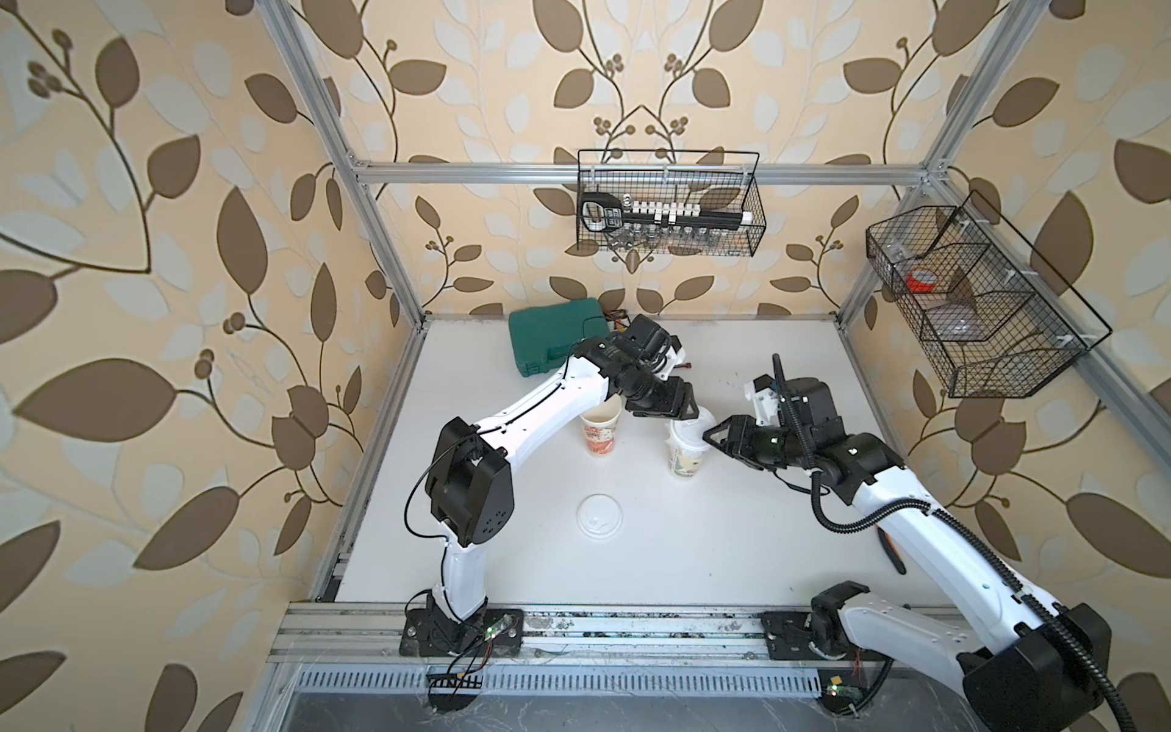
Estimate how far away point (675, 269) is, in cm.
114.8
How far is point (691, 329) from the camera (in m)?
1.23
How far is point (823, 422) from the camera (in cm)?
59.3
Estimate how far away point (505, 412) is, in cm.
53.3
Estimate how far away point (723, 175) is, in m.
0.93
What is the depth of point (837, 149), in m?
0.92
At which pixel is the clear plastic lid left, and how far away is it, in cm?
(599, 516), 87.7 cm
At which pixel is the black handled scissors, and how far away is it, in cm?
(600, 211), 86.2 cm
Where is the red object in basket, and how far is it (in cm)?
(923, 281), 82.7 cm
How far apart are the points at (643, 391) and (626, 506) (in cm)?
30.9
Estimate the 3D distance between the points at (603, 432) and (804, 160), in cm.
69.9
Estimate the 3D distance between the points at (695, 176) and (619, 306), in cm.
42.2
